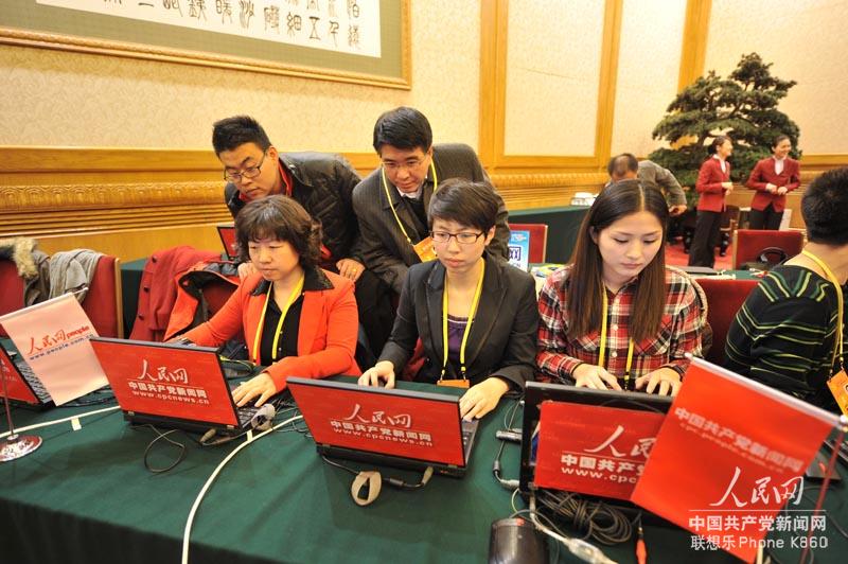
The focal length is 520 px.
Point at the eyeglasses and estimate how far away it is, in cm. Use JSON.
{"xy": [458, 236], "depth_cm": 128.4}
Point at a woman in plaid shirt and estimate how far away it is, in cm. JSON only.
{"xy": [619, 301], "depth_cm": 125.6}
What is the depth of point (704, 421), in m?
0.742
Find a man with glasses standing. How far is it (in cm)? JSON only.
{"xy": [314, 196], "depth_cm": 196.1}
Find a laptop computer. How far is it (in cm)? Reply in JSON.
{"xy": [385, 424], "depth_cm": 92.0}
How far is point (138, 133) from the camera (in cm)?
266.5
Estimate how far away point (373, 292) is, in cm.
193.6
